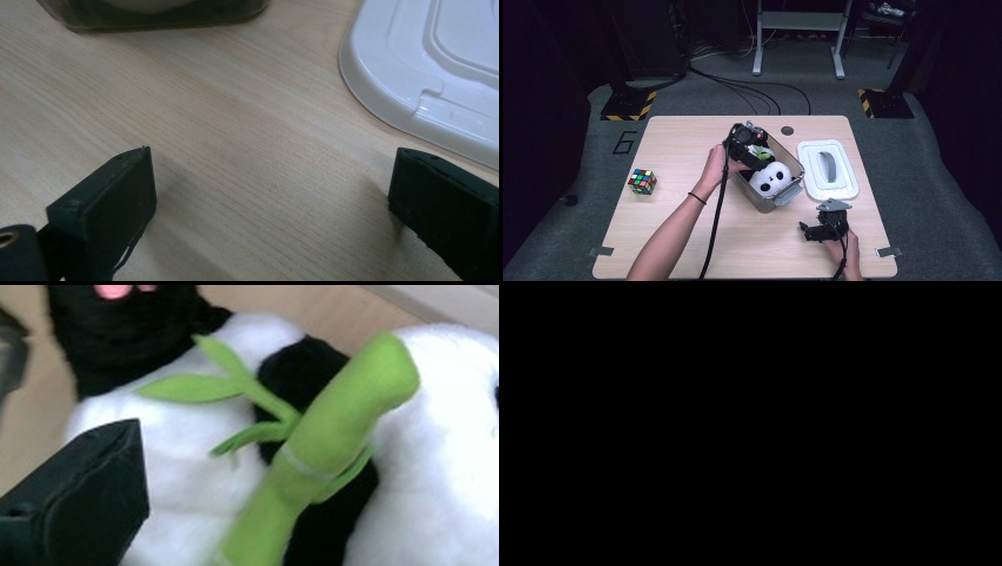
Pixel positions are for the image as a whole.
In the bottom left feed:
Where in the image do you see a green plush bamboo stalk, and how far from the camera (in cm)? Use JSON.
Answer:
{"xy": [313, 451], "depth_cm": 11.8}

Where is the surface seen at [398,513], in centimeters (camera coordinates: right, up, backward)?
(4.6, -2.7, -13.3)

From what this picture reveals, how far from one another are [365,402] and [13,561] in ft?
0.258

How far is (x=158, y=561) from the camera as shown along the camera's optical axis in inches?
5.56

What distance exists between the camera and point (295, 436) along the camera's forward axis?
0.401ft

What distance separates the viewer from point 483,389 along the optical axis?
0.459 ft

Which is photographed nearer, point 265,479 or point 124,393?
point 265,479

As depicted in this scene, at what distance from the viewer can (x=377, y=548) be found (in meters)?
0.138

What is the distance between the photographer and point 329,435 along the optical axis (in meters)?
0.114

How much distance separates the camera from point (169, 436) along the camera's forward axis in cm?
14.2

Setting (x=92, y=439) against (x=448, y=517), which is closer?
(x=92, y=439)

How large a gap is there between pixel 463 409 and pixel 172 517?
95 millimetres

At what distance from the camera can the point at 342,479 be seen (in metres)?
0.129

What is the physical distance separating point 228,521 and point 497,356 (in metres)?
0.112

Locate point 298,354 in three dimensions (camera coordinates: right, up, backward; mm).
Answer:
(17, 24, -148)

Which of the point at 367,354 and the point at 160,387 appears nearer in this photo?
the point at 367,354

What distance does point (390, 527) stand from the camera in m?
0.135

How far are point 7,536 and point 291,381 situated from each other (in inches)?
3.70
